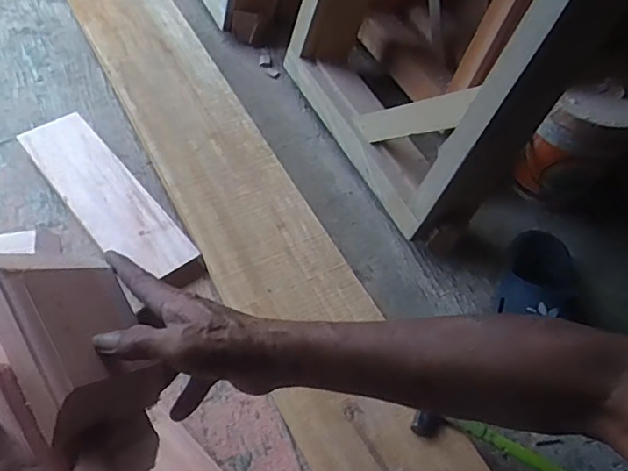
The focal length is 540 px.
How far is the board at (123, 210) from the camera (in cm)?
87.2
